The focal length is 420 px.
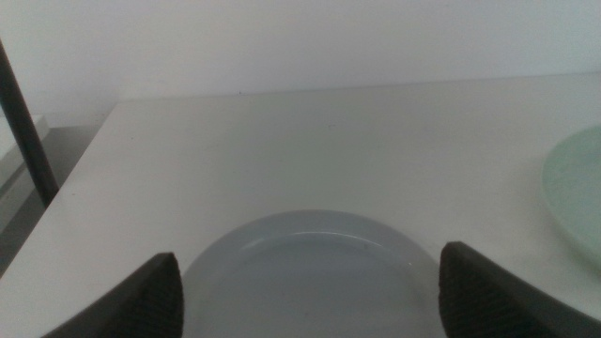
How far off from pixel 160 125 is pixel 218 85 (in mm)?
107

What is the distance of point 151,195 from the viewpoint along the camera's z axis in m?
0.412

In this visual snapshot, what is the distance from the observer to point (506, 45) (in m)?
0.601

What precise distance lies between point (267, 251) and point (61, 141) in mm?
465

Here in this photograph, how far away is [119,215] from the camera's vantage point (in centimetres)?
38.7

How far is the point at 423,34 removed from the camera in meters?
0.587

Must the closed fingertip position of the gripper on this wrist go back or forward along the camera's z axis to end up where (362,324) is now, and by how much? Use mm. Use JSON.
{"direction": "forward", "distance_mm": 157}

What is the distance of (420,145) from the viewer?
47.6 centimetres

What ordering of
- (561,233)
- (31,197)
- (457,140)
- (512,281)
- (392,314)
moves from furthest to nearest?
(31,197), (457,140), (561,233), (392,314), (512,281)

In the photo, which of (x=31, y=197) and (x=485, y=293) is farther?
(x=31, y=197)

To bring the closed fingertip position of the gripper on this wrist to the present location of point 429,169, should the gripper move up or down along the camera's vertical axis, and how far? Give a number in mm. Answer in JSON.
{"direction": "up", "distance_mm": 30}

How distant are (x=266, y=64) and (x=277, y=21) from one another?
0.061 m

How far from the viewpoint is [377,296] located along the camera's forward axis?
0.295 m

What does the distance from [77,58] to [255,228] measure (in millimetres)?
406

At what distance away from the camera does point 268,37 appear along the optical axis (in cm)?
57.5

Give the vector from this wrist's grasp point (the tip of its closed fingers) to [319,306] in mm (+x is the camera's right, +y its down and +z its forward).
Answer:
(6, 63, 170)

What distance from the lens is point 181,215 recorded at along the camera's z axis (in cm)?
38.3

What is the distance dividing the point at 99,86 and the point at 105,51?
0.055 meters

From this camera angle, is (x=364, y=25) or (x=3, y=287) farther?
(x=364, y=25)

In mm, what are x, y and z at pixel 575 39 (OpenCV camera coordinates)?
(382, -186, 602)

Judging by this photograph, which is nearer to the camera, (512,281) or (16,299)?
(512,281)

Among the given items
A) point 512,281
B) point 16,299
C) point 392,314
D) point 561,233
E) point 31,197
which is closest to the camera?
point 512,281

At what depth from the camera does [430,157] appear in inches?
17.83

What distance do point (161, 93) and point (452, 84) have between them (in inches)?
16.72

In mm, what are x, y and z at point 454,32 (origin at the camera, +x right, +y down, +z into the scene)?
(205, -191, 587)

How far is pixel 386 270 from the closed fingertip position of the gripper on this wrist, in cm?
21.0

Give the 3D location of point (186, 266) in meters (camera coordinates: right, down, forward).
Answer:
(-0.091, 0.073, 0.327)
